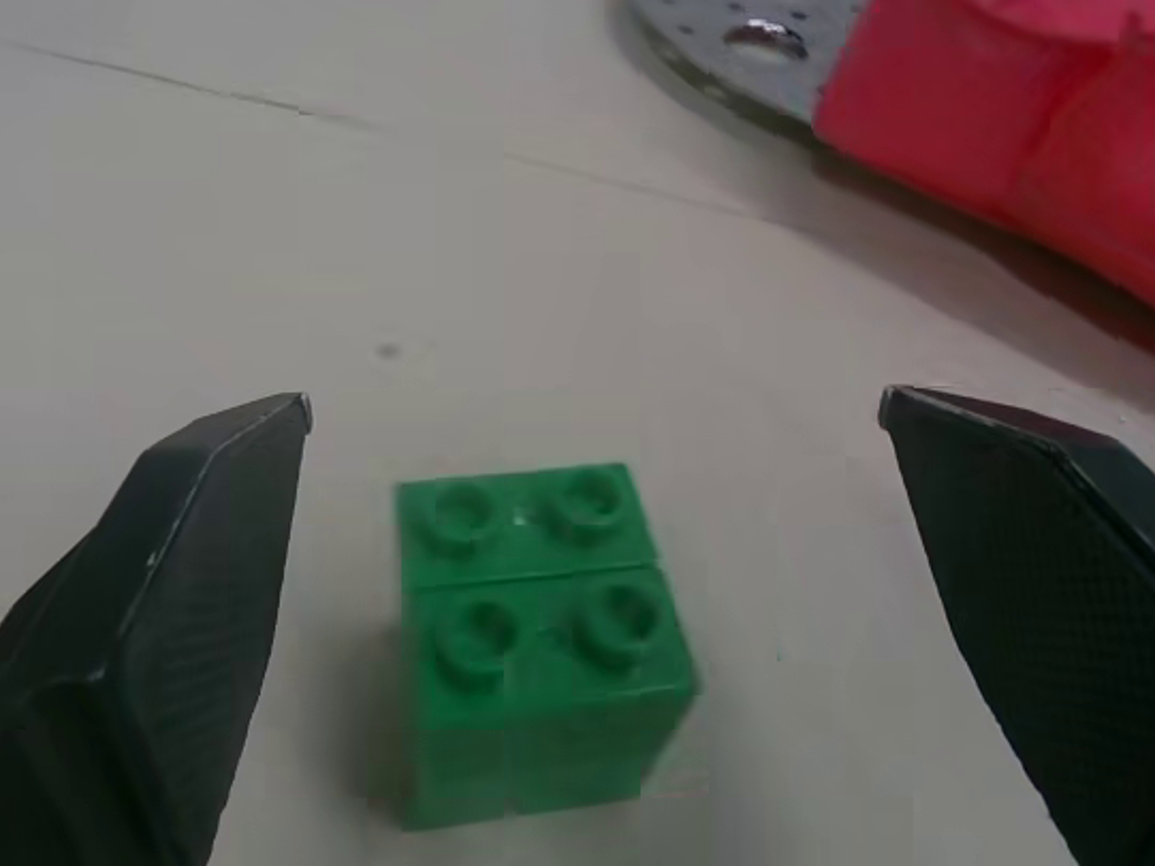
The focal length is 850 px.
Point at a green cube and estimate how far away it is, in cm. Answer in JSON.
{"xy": [543, 632], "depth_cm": 9.9}
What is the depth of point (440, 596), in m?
0.10
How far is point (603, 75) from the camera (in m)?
0.26
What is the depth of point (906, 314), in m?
0.20
